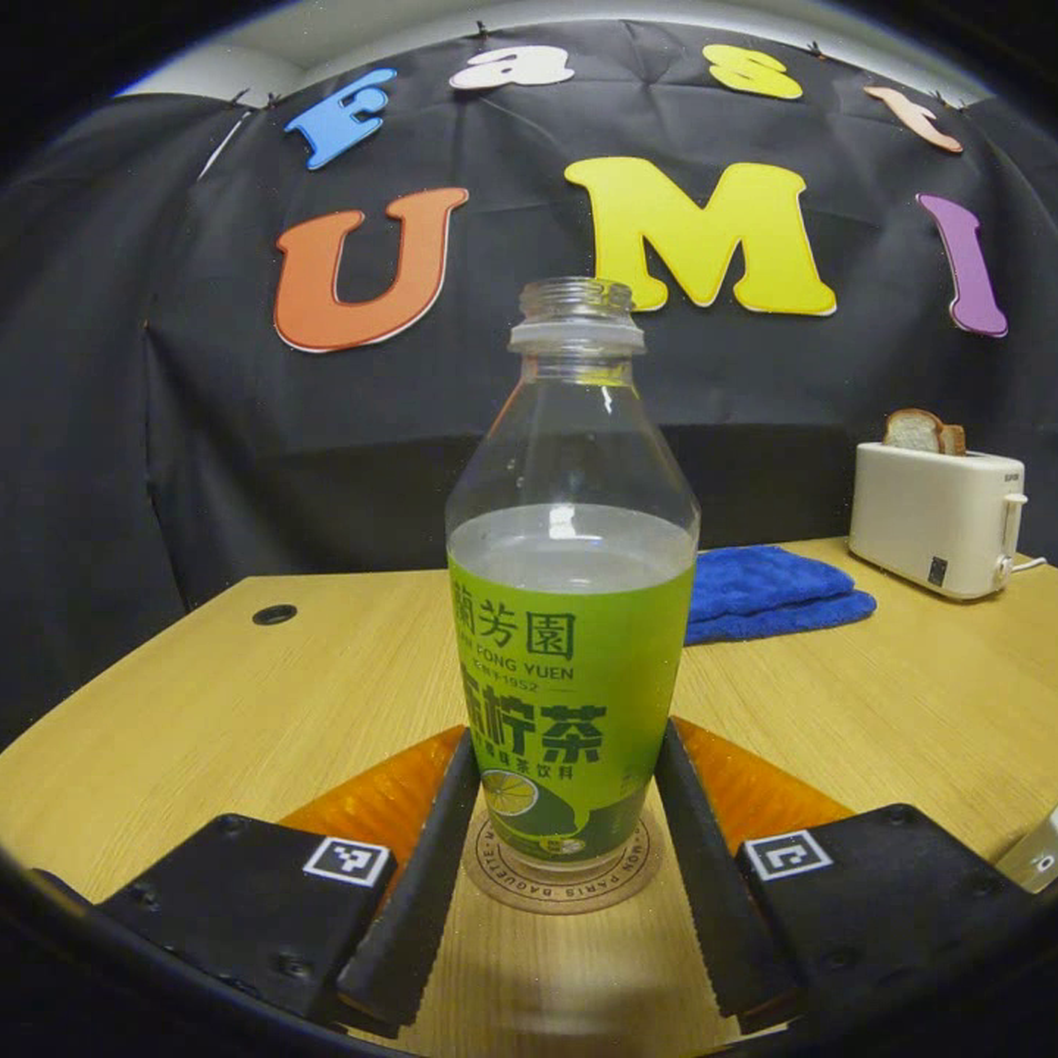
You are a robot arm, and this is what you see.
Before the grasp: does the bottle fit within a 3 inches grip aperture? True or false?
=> true
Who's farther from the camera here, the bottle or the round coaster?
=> the round coaster
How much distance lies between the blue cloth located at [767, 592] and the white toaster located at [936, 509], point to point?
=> 8.1 inches
